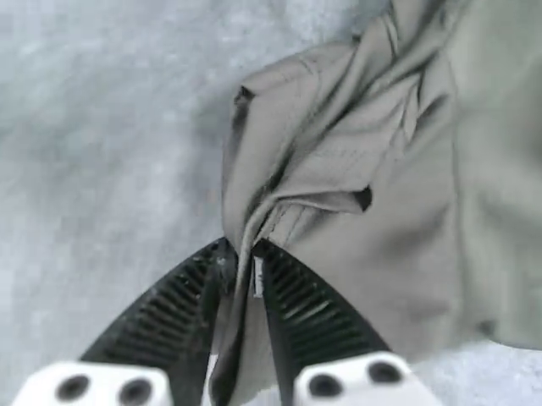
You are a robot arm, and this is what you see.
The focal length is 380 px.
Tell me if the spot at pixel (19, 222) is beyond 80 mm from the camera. Yes
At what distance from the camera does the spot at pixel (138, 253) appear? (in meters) Around 0.183 m.
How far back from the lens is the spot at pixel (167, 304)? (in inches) I'd estimate 3.9 in.
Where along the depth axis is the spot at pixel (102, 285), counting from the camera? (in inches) That's 7.5 in.
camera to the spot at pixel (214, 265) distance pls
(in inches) About 4.7 in.
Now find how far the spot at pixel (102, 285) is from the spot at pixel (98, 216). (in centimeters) Around 3.9 cm, point to point.
